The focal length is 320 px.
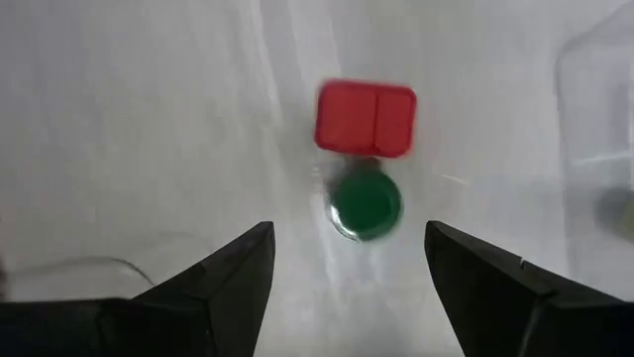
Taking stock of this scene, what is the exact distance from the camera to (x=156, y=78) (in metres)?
0.305

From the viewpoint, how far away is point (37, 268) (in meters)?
0.335

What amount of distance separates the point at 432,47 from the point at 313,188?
164mm

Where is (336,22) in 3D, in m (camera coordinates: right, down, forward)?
(0.013, -0.141, 0.286)

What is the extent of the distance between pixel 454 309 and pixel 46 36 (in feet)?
1.371

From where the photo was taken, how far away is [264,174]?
0.304 metres

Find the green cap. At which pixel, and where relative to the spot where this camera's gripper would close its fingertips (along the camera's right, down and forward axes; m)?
[366,202], offset (0.016, -0.005, 0.082)

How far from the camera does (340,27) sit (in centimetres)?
28.6

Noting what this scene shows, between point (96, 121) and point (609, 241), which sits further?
point (96, 121)

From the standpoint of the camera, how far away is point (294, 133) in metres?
0.298

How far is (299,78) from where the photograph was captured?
0.293 m

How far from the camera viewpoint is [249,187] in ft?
1.007

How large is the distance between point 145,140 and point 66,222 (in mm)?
123

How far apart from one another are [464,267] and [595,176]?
283 mm

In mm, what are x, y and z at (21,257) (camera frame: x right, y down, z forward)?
(-317, 82, 335)

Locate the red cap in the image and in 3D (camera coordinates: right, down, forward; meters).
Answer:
[366, 119], at (0.029, -0.039, 0.211)

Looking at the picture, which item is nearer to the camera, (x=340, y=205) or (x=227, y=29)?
(x=340, y=205)

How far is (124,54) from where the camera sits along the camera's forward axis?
1.003ft

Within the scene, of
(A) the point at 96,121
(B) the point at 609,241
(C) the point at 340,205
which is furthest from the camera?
(A) the point at 96,121
